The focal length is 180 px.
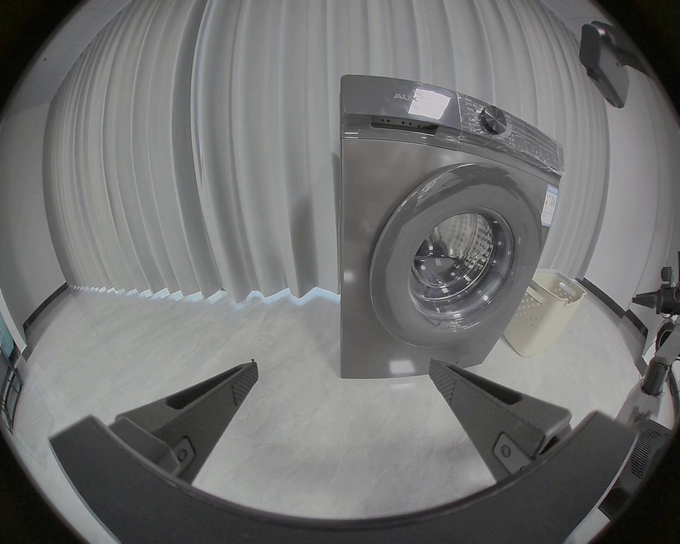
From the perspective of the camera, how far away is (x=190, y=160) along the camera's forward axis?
67.9cm

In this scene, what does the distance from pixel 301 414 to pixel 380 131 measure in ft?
2.510

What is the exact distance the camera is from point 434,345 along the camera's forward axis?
50.9 centimetres

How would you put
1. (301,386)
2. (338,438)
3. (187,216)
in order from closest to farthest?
(338,438) < (301,386) < (187,216)

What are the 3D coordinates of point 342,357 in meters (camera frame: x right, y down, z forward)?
(0.006, 0.270, 0.538)

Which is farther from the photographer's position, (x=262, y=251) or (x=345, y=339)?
(x=262, y=251)

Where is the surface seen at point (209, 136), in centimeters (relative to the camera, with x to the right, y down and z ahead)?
(-58.4, -60.2, 59.4)

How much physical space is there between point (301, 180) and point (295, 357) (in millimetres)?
774

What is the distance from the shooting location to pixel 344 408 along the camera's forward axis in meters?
0.518

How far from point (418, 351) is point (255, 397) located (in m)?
0.582

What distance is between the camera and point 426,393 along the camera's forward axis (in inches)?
21.45

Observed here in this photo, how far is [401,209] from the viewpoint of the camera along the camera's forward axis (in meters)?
0.307

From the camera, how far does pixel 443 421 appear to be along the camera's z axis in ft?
1.452

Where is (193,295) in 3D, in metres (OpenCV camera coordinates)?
(-0.995, 0.163, 1.037)

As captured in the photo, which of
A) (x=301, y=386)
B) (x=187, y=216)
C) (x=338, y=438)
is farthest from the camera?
(x=187, y=216)

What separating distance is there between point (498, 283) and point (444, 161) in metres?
0.364

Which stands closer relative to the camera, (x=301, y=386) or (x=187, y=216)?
(x=301, y=386)

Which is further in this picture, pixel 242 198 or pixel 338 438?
pixel 242 198

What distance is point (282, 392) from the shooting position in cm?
56.2

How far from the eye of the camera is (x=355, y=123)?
25.3 centimetres

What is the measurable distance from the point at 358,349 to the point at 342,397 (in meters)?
0.213

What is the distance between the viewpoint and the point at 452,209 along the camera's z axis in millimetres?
323

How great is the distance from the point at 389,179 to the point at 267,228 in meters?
0.746
